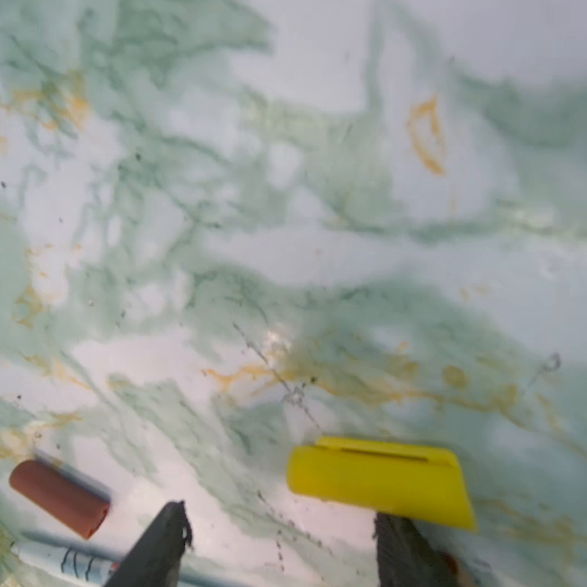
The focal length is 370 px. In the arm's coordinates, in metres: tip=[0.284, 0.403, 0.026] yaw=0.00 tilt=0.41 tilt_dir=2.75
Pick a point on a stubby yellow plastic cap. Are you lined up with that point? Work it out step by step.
Stubby yellow plastic cap: at (381, 484)
Going straight down, the gripper lands at: (292, 487)
Offset right in the image ≈ 0.024 m
Offset up in the image ≈ 0.015 m
Image right, in the arm's axes = (cos(yaw), sin(yaw)) = (cos(0.00), sin(0.00)) = (1.000, 0.000)
Image up, in the arm's axes = (-sin(yaw), cos(yaw)) = (0.000, 1.000)
Move = offset right × image right + offset up × image up = 0.024 × (1.000, 0.000) + 0.015 × (0.000, 1.000) = (0.024, 0.015) m
Goal = tip + move = (0.284, 0.403) + (0.024, 0.015) = (0.308, 0.418) m
Distance to move = √(0.024² + 0.015²) = 0.028 m
Lined up (within 0.02 m)? 0.028 ≥ 0.02, so no
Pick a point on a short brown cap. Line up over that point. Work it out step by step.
Short brown cap: at (58, 499)
Going straight down, the gripper lands at: (292, 487)
Offset right in the image ≈ -0.091 m
Offset up in the image ≈ -0.030 m
Image right, in the arm's axes = (cos(yaw), sin(yaw)) = (cos(0.00), sin(0.00)) = (1.000, 0.000)
Image up, in the arm's axes = (-sin(yaw), cos(yaw)) = (0.000, 1.000)
Move = offset right × image right + offset up × image up = -0.091 × (1.000, 0.000) + (-0.030) × (0.000, 1.000) = (-0.091, -0.030) m
Goal = tip + move = (0.284, 0.403) + (-0.091, -0.030) = (0.193, 0.373) m
Distance to move = √((-0.091)² + (-0.030)²) = 0.096 m
Already lined up (within 0.02 m)? 0.096 ≥ 0.02, so no
